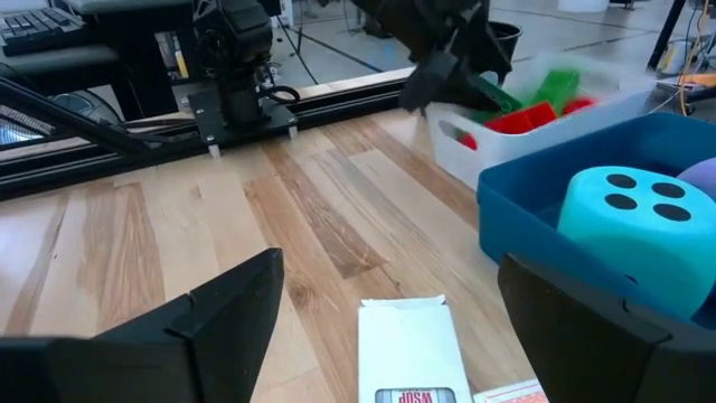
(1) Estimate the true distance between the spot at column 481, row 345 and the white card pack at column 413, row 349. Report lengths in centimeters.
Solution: 5.4 centimeters
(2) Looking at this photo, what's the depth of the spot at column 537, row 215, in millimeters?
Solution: 343 millimeters
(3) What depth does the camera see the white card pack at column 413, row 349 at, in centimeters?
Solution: 21.7 centimeters
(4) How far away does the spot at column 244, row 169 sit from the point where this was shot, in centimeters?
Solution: 44.1 centimeters
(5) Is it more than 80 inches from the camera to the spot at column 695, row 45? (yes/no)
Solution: Yes
